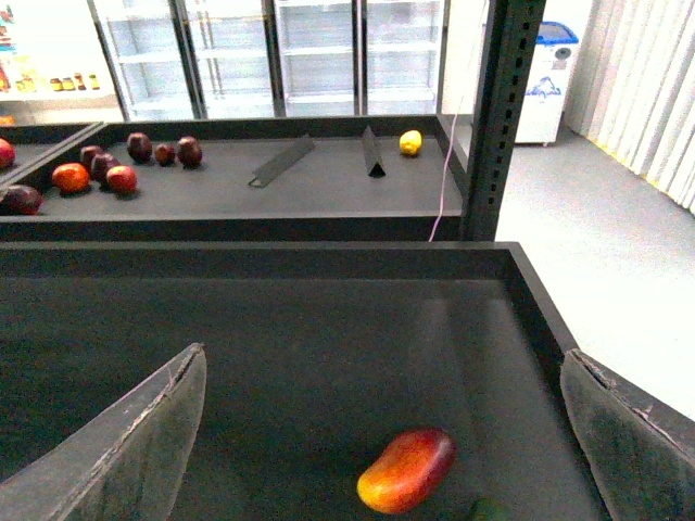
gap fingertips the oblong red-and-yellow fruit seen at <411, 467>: 16.2 inches
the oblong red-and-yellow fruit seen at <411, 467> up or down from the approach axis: down
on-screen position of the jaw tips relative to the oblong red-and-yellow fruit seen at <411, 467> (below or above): above
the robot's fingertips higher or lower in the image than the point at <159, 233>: lower
